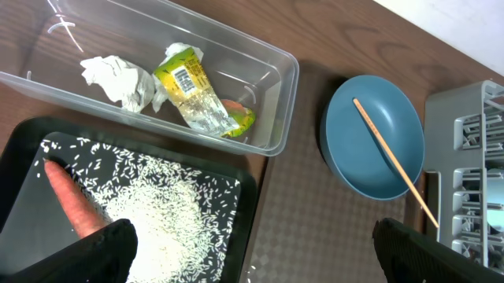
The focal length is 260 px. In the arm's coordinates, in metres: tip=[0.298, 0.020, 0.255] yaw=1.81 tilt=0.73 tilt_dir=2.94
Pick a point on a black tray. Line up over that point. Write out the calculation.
Black tray: pixel (35, 128)
Going straight down, the gripper lands at: (181, 202)
Gap right in the image ≈ -0.170 m
Gap up in the image ≈ 0.084 m
Image right, in the arm's axes = (cos(yaw), sin(yaw)) = (cos(1.81), sin(1.81)) = (-0.237, 0.972)
Image up, in the arm's axes = (-sin(yaw), cos(yaw)) = (-0.972, -0.237)
Move = gap right × image right + gap up × image up = -0.170 × (-0.237, 0.972) + 0.084 × (-0.972, -0.237) = (-0.041, -0.185) m
New position = tip + move = (0.298, 0.020) + (-0.041, -0.185) = (0.257, -0.165) m
Distance to move = √((-0.041)² + (-0.185)²) = 0.189 m
Lined up already (within 0.02 m)? 0.189 ≥ 0.02, so no
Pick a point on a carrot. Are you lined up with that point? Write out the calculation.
Carrot: pixel (87, 220)
Going straight down, the gripper lands at: (181, 202)
Gap right in the image ≈ -0.103 m
Gap up in the image ≈ -0.019 m
Image right, in the arm's axes = (cos(yaw), sin(yaw)) = (cos(1.81), sin(1.81)) = (-0.237, 0.972)
Image up, in the arm's axes = (-sin(yaw), cos(yaw)) = (-0.972, -0.237)
Move = gap right × image right + gap up × image up = -0.103 × (-0.237, 0.972) + (-0.019) × (-0.972, -0.237) = (0.043, -0.096) m
New position = tip + move = (0.298, 0.020) + (0.043, -0.096) = (0.341, -0.076) m
Distance to move = √(0.043² + (-0.096)²) = 0.105 m
Lined up (within 0.02 m)? 0.105 ≥ 0.02, so no
